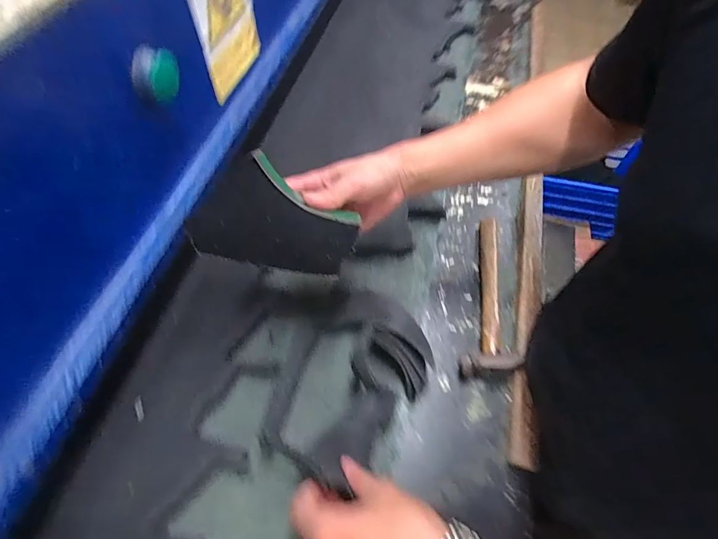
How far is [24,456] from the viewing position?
30.8 cm

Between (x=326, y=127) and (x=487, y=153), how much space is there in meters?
0.33

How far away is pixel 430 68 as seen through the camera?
75.9 cm

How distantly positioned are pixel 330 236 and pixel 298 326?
0.464ft

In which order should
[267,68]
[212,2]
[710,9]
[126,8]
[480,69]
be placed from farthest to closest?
[480,69] > [267,68] > [212,2] > [126,8] > [710,9]

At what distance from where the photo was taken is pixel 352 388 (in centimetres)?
44.8

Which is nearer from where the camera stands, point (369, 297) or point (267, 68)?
point (369, 297)

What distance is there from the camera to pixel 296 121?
0.67m

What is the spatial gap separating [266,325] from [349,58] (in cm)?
51.2

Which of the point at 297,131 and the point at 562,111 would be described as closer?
the point at 562,111

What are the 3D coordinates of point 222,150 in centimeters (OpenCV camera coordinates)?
(-16.5, -14.3, 49.1)

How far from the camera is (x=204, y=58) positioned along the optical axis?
447 millimetres

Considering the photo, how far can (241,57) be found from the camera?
1.663 feet

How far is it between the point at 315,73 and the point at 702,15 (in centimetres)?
56.7

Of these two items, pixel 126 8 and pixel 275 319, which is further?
pixel 275 319

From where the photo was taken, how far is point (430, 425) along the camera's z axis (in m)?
0.45

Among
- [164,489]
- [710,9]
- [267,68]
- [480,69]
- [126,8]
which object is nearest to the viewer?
[710,9]

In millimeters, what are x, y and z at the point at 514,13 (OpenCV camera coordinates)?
(361, -593, 944)

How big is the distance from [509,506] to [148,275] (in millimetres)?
434

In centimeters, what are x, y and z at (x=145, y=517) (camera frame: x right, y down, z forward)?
(-19.3, 22.4, 36.8)

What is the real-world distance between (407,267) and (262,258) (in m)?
0.21

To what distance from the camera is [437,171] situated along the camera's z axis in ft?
1.45

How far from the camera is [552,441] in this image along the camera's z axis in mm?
415
